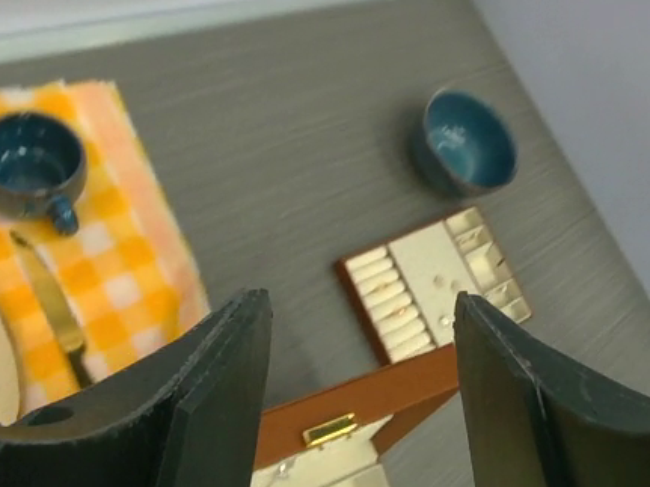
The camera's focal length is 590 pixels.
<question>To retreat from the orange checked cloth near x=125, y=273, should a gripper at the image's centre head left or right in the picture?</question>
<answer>right</answer>
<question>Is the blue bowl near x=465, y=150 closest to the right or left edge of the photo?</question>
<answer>right</answer>
